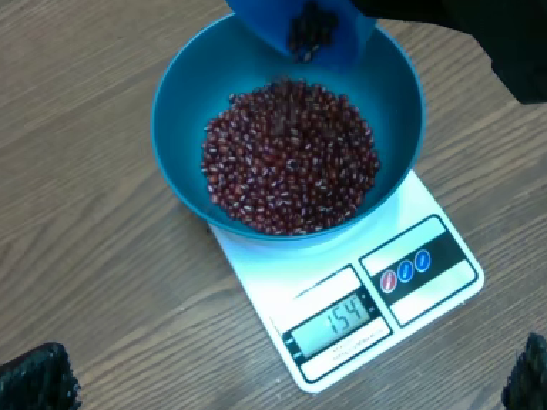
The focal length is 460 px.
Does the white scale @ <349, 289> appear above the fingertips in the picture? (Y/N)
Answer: Y.
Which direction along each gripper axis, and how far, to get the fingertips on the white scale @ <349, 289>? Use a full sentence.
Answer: Using the gripper's own axes, the move from the fingertips to the white scale @ <349, 289> is 3.5 cm right, 12.2 cm down and 19.5 cm forward.
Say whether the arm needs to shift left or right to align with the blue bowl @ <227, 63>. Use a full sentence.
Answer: In the photo, the blue bowl @ <227, 63> is found to the left of the gripper.
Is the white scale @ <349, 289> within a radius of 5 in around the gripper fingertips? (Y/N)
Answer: N
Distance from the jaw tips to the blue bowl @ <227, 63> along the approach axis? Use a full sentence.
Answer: Ignoring sideways offset, the blue bowl @ <227, 63> is ahead of the fingertips along the approach axis by 26.7 cm.
